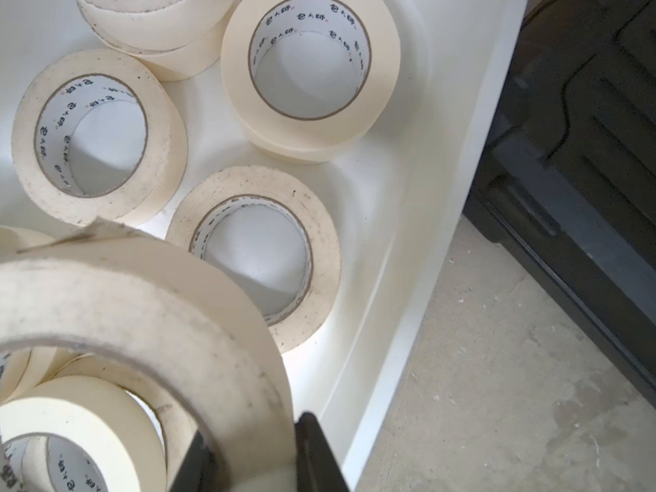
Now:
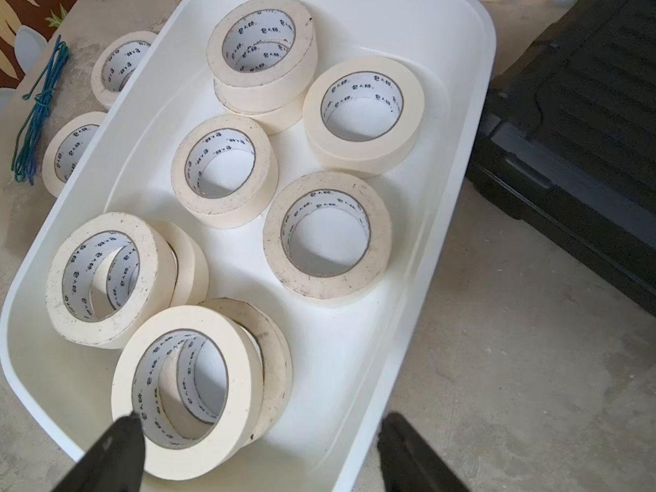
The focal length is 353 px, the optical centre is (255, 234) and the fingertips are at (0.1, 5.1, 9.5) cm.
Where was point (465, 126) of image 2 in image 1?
[468, 138]
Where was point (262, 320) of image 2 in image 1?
[162, 387]
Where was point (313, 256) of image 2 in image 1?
[235, 275]
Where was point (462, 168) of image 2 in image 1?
[457, 211]
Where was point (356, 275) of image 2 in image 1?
[291, 327]
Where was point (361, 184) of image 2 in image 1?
[303, 191]
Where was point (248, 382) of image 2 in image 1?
[136, 490]
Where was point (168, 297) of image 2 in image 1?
[18, 372]
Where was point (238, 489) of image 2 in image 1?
out of view
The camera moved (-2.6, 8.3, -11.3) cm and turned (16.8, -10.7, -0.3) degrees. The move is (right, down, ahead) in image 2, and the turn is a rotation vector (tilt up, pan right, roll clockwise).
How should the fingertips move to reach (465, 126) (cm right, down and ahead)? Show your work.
Match in image 1: (468, 138)
Lens distortion: small
Corrected for the turn = (468, 138) rotated by (-16.8, 10.7, 0.3) degrees = (560, 240)
Disparity in y = 240 - 126 = 114 px
Pixels from centre = 240 - 234 = 6 px
Depth = (focal length * move down - pixels from centre * move ahead) / disparity = (353 * 8.3 - 6 * (-11.3)) / 114 = (2929.9 - (-67.8)) / 114 = 2997.7 / 114 = 26.3 cm
Right of the camera: about 15.7 cm
Down from the camera: about -7.5 cm
Offset = (right, down, depth) - fingertips = (15.7, -7.5, 26.3) - (0.1, 5.1, 9.5) = (15.6, -12.6, 16.8) cm
Between the fingers? no
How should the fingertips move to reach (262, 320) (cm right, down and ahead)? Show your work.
Match in image 1: (162, 387)
Lens distortion: small
Corrected for the turn = (162, 387) rotated by (-16.8, 10.7, 0.3) degrees = (218, 523)
Disparity in y = 523 - 320 = 203 px
Pixels from centre = 523 - 234 = 289 px
Depth = (focal length * move down - pixels from centre * move ahead) / disparity = (353 * 8.3 - 289 * (-11.3)) / 203 = (2929.9 - (-3265.7)) / 203 = 6195.6 / 203 = 30.5 cm
Right of the camera: about 0.6 cm
Down from the camera: about 7.0 cm
Offset = (right, down, depth) - fingertips = (0.6, 7.0, 30.5) - (0.1, 5.1, 9.5) = (0.5, 1.9, 21.0) cm
Between the fingers? no
